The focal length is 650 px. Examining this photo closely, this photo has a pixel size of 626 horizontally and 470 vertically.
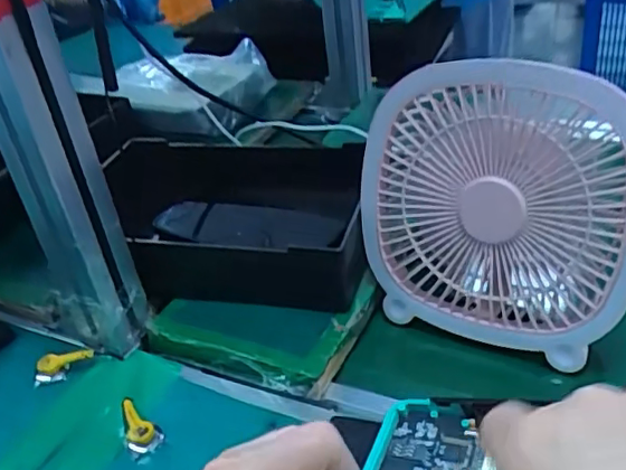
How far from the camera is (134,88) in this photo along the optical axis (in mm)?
748

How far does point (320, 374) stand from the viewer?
429mm

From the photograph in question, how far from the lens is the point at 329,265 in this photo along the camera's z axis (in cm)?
52.5

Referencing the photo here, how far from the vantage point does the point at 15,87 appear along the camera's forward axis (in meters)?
0.368

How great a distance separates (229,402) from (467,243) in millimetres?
197

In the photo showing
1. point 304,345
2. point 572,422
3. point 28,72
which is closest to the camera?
point 572,422

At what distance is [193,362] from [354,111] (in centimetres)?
46.2

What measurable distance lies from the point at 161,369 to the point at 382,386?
16.1 cm

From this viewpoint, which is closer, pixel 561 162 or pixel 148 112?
pixel 561 162

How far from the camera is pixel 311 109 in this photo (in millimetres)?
854

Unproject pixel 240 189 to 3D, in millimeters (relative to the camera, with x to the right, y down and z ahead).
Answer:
(-71, -45, 637)

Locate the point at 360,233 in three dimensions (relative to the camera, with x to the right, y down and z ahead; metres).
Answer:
(0.035, -0.001, 0.481)

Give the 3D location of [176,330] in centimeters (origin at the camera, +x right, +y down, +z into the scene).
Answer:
(-10.2, 7.1, 48.0)

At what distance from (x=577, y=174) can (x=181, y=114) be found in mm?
473

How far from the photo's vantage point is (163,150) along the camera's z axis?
0.654m

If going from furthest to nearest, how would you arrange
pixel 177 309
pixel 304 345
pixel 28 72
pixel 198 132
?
pixel 198 132 > pixel 177 309 > pixel 304 345 > pixel 28 72

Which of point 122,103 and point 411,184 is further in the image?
point 122,103

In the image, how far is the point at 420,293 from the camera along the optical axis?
0.482 m

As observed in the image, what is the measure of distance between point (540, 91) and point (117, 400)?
34.8 centimetres

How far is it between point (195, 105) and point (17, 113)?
1.121 feet

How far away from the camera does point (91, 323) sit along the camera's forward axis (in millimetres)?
478

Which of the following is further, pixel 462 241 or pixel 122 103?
pixel 122 103

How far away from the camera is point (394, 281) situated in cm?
48.5
